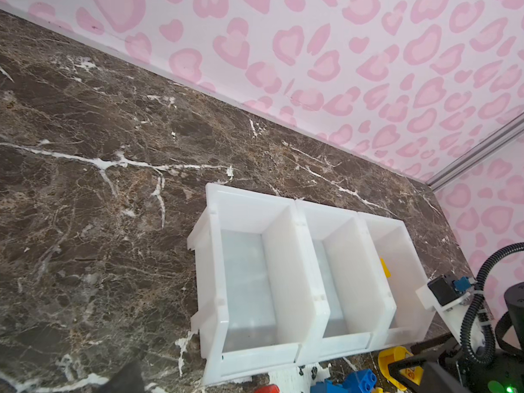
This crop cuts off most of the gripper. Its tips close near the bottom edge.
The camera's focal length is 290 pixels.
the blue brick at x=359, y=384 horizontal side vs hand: Right.
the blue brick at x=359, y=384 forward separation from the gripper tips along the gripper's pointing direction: 16.0 centimeters.
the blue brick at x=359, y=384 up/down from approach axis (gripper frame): Down: 23.8 centimeters.
